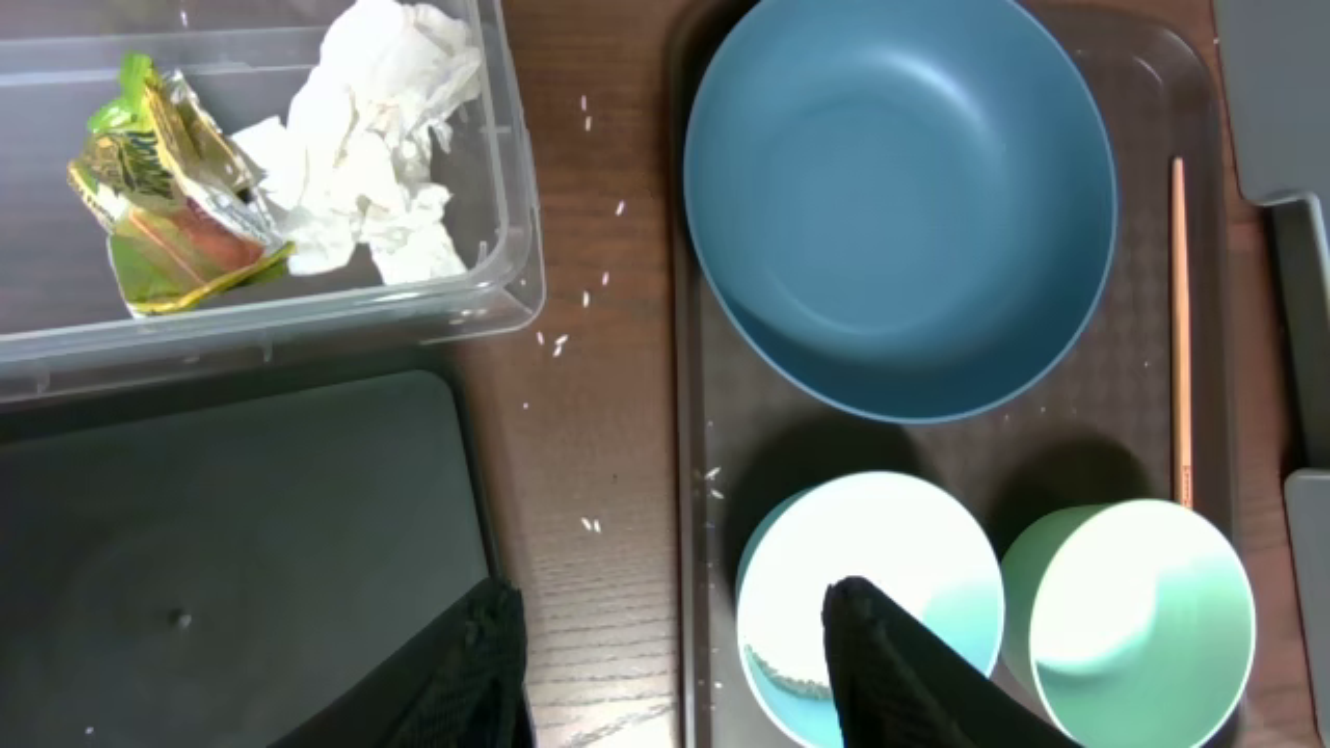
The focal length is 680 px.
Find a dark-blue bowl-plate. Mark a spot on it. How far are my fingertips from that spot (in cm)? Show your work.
Where the fingertips would meet: at (663, 614), depth ≈ 9.5 cm
Dark-blue bowl-plate: at (902, 183), depth ≈ 33.5 cm
Forward = object depth - fingertip depth = 33.5 - 9.5 = 24.0 cm
Right of the fingertips ≈ 11.7 cm
Down from the fingertips ≈ -12.9 cm
Straight-line distance = sqrt(forward^2 + right^2 + down^2) = sqrt(24.0^2 + 11.7^2 + (-12.9)^2) = 29.7 cm
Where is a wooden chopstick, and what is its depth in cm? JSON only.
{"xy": [1179, 175], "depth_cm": 36.4}
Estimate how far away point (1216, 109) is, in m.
0.373
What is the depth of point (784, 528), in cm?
31.3
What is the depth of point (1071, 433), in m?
0.350
